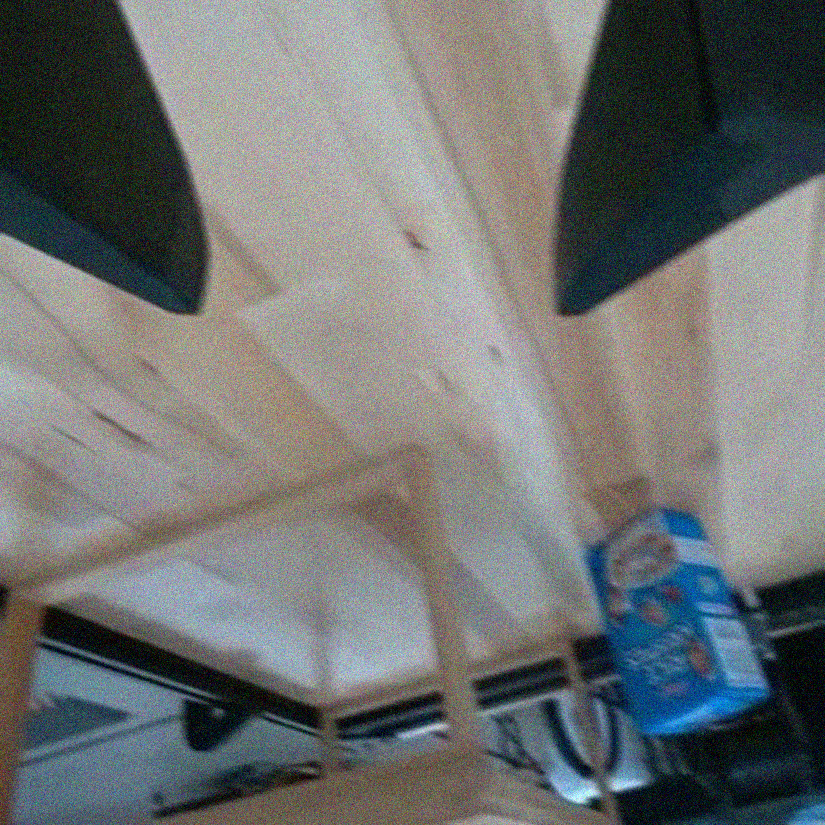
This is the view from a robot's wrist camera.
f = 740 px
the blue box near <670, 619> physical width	9 centimetres
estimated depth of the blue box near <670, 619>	46 centimetres
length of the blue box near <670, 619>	13 centimetres
